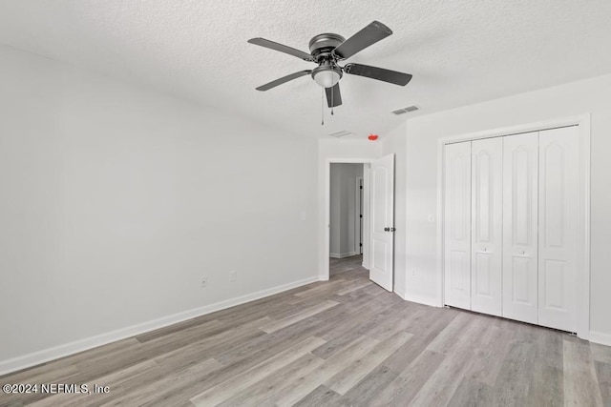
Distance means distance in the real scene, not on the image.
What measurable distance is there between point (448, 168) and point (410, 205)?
0.70m

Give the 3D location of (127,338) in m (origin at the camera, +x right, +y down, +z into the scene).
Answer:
(-1.79, 1.36, 2.79)

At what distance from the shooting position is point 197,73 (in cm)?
263

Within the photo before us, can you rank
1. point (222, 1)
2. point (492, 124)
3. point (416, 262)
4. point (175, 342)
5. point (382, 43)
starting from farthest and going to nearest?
point (416, 262) > point (492, 124) > point (175, 342) > point (382, 43) > point (222, 1)

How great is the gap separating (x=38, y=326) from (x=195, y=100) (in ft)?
8.69

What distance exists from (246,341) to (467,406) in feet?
6.19

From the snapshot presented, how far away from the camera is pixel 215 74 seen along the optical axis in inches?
104

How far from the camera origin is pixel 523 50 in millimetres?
2227

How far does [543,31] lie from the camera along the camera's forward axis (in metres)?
1.98

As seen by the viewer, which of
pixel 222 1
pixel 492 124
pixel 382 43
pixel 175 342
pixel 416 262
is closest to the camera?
pixel 222 1

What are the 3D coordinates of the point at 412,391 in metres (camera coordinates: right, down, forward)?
(0.78, 1.36, 2.01)

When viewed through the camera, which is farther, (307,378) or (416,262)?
(416,262)

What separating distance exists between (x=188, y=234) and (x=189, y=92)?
162cm

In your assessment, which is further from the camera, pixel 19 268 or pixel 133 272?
pixel 133 272

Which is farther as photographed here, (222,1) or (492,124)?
(492,124)

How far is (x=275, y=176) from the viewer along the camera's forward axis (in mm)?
4320

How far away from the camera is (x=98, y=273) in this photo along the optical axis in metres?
2.67

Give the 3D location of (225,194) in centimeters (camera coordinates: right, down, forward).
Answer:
(-106, -11, 369)

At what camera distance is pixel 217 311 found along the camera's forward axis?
353 centimetres

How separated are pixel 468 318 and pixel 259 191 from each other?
124 inches

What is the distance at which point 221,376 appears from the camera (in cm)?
219

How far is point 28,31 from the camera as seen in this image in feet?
6.75

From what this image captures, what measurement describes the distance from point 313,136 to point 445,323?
3379mm
